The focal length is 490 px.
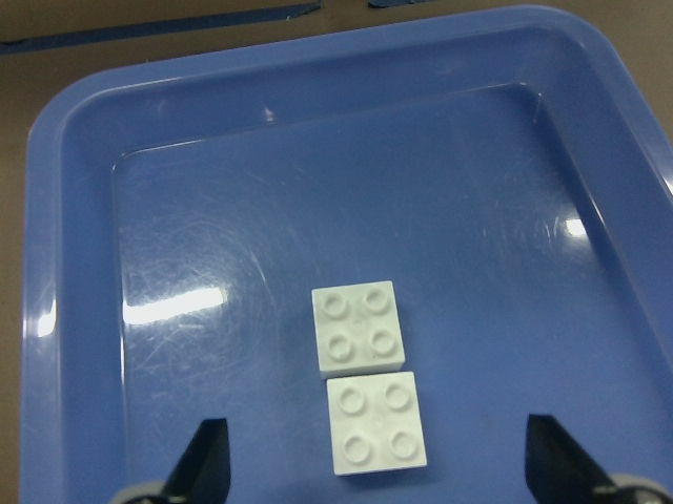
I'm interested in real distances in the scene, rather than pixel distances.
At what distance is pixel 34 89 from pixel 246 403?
0.200 meters

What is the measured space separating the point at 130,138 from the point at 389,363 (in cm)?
16.2

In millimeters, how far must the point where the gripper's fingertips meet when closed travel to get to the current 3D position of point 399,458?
15

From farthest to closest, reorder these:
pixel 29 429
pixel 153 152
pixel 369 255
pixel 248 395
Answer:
pixel 153 152
pixel 369 255
pixel 248 395
pixel 29 429

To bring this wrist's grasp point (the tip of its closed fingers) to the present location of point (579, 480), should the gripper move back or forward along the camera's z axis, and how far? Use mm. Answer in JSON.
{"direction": "back", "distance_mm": 47}

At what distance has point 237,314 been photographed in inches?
8.07

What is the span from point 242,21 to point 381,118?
102mm

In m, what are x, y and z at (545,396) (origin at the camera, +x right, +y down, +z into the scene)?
(0.080, 0.058, 0.192)

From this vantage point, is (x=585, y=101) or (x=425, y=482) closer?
(x=425, y=482)

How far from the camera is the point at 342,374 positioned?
0.595 ft

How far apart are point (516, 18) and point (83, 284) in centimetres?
22.8

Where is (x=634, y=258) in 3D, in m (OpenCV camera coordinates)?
(0.126, 0.004, 0.210)

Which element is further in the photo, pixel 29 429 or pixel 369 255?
pixel 369 255

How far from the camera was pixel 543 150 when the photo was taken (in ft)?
0.779

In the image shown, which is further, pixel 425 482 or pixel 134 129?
pixel 134 129

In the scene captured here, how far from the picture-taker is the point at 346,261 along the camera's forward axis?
214mm

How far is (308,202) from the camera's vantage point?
22.6cm

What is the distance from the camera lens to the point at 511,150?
0.237 meters

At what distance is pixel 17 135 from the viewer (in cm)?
24.1

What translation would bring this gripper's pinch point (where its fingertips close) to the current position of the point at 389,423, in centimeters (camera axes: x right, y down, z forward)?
(0.5, 0.1, 0.9)

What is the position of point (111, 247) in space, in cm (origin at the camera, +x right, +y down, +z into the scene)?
(-10.3, -0.1, 21.6)

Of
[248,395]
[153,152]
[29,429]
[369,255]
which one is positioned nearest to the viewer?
[29,429]

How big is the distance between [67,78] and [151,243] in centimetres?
11.3

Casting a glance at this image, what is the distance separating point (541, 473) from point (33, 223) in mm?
199

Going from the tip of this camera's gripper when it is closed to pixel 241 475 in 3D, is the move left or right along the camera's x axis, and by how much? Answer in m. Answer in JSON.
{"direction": "left", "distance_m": 0.049}

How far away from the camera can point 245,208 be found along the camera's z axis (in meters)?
0.225

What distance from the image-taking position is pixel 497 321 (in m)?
0.204
